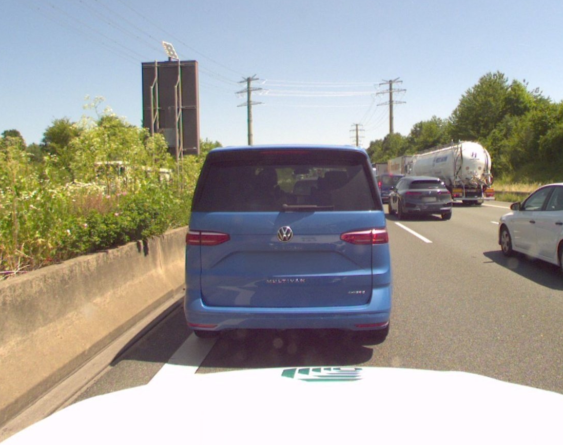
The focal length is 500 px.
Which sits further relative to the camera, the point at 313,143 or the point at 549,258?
the point at 549,258

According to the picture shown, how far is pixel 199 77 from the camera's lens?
1129 cm

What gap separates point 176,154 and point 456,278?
22.0 ft

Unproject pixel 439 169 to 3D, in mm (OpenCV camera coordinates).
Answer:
(10235, -3427, 31207)

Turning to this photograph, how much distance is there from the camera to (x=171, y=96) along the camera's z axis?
11.2m

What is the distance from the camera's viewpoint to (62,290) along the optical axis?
4618 mm

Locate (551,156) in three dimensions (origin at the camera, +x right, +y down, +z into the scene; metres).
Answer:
(23.29, -5.59, 40.83)

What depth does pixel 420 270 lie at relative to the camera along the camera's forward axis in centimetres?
830

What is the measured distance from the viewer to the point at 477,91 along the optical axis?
66560 millimetres

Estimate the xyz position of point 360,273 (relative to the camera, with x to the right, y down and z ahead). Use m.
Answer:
(0.68, 0.41, 4.23)

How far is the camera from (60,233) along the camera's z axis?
4971 mm

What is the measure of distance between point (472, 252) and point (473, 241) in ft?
6.08

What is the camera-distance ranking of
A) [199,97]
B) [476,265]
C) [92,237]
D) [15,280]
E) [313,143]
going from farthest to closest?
1. [199,97]
2. [476,265]
3. [92,237]
4. [313,143]
5. [15,280]

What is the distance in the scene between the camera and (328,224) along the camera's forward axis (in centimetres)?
423

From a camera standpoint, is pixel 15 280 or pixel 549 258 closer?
pixel 15 280

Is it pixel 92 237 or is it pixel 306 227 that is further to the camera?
pixel 92 237

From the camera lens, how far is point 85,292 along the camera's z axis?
5042mm

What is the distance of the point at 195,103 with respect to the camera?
36.6 ft

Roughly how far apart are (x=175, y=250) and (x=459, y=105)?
72.4 meters

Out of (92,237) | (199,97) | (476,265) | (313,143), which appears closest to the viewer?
(313,143)

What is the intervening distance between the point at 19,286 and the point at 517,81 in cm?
6782

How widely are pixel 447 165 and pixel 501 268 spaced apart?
72.7ft

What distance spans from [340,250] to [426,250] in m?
6.79
